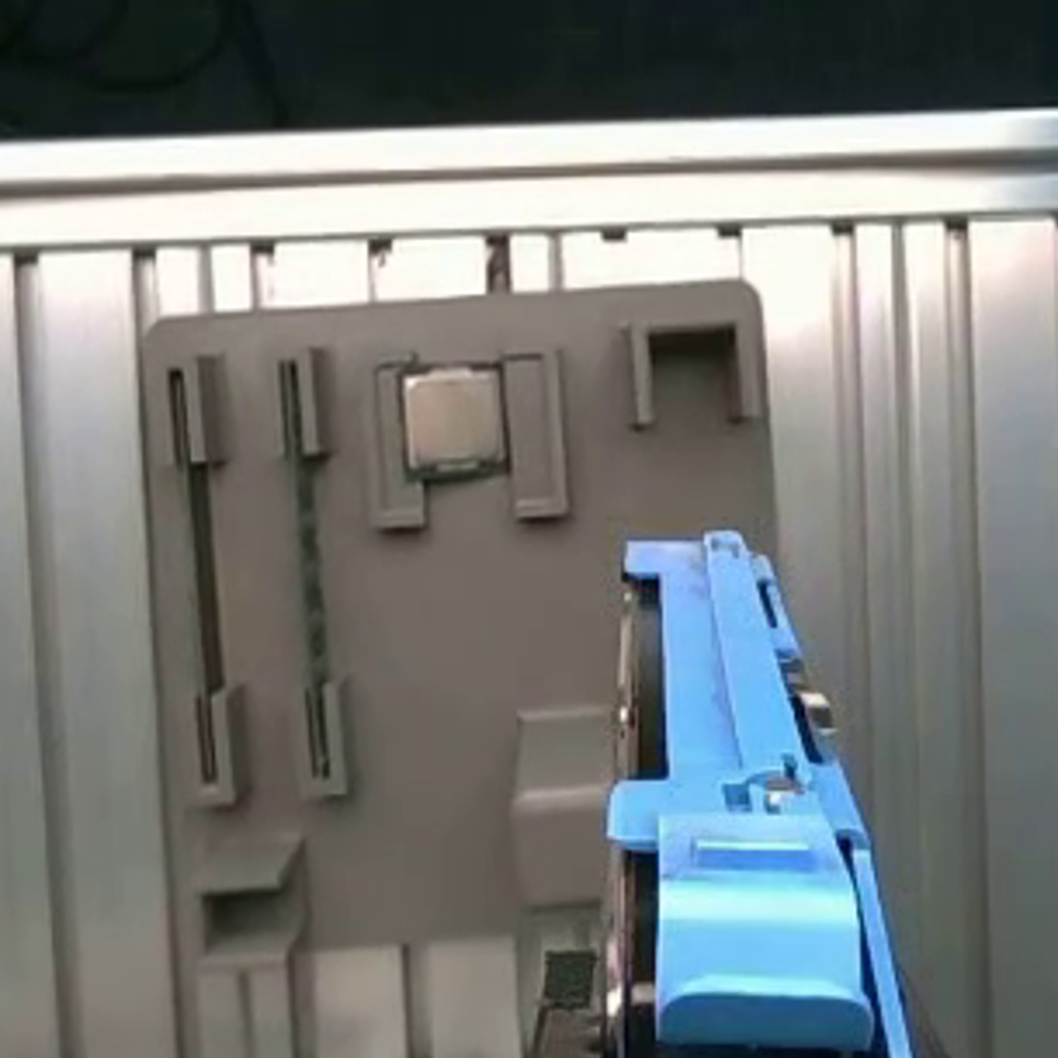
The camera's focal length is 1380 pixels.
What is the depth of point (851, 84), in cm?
131.8
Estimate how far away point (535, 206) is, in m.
0.471
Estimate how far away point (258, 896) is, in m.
0.439
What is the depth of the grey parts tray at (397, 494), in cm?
47.2
